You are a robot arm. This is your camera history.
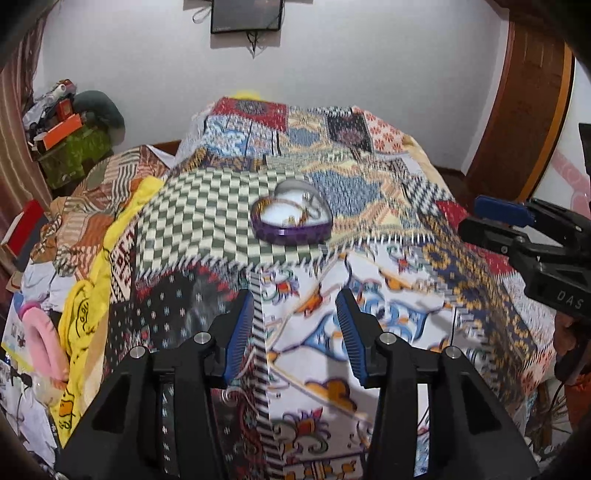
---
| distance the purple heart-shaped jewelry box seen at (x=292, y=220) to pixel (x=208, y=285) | 124 millimetres |
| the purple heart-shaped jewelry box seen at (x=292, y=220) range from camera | 273 millimetres |
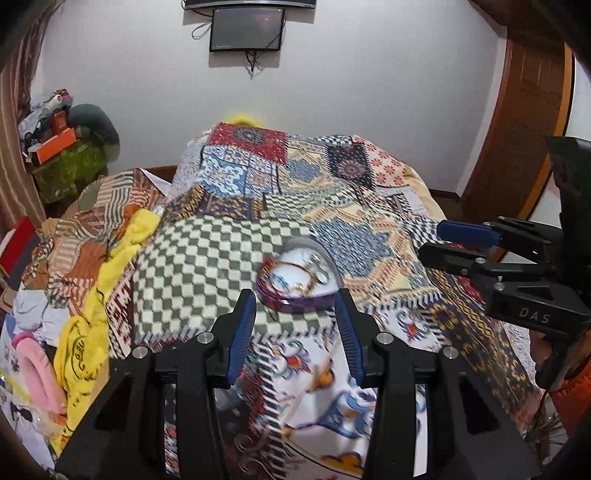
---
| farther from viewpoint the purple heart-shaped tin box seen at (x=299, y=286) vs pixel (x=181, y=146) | pixel (x=181, y=146) |
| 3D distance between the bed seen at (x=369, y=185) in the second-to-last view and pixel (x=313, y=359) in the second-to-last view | 303 millimetres |
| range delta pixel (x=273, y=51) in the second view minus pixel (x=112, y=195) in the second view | 277 millimetres |
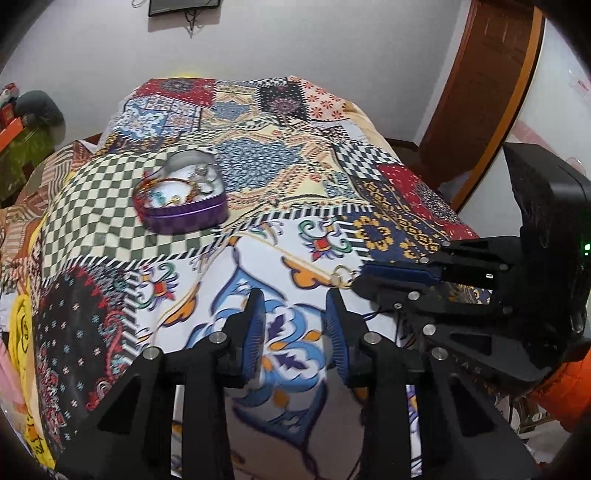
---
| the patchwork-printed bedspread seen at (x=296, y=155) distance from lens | 273 millimetres |
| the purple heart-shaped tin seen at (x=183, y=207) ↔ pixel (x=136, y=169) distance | 127 millimetres |
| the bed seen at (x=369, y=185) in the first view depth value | 368 millimetres |
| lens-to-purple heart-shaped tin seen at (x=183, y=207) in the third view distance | 181 millimetres |
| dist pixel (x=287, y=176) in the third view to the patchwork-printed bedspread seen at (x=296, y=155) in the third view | 55 millimetres |
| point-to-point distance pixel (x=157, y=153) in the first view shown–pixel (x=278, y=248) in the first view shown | 842 millimetres |
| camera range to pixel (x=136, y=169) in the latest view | 226 millimetres |
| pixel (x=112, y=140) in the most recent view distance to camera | 280 millimetres |
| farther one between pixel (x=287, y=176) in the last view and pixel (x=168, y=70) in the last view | pixel (x=168, y=70) in the last view |
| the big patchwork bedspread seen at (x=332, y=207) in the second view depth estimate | 427 millimetres |
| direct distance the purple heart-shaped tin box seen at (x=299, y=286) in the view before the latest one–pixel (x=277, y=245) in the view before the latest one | 86 millimetres |
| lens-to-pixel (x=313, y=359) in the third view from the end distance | 154 millimetres |
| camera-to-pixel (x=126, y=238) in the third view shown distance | 180 millimetres |
